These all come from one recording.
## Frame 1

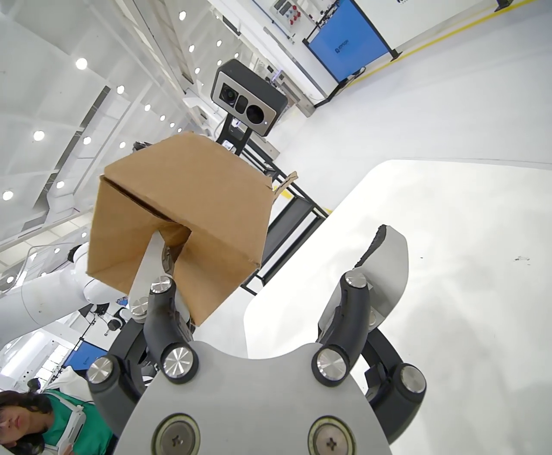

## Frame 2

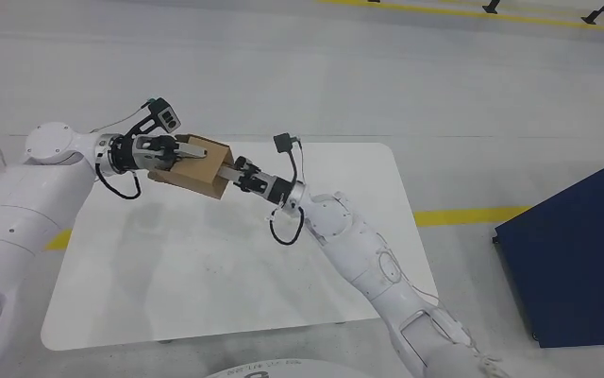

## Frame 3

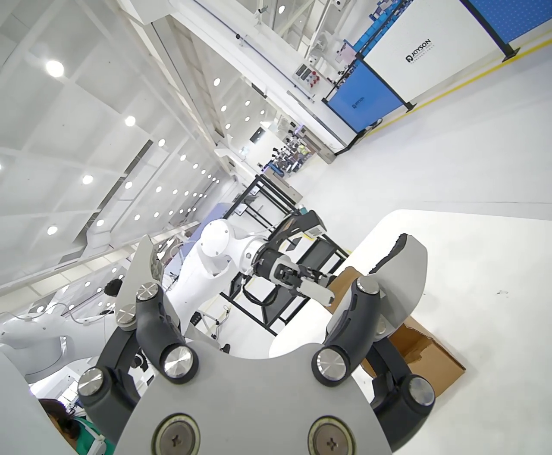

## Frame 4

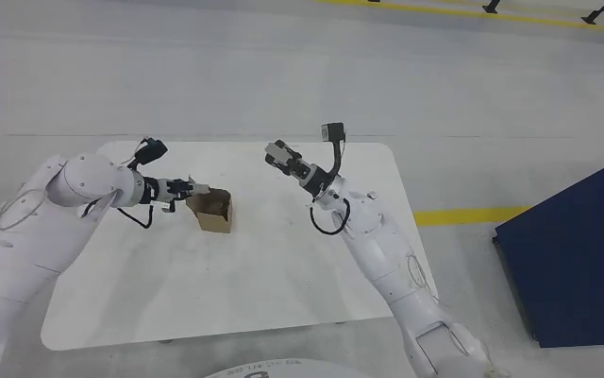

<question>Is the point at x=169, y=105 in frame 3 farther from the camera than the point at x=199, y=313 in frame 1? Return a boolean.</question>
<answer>True</answer>
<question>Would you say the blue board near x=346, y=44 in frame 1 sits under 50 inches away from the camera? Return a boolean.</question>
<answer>False</answer>
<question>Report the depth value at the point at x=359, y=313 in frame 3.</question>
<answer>2.7 inches.</answer>
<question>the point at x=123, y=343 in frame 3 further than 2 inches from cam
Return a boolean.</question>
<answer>True</answer>
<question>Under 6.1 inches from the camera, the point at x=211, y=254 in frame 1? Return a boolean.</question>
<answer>True</answer>
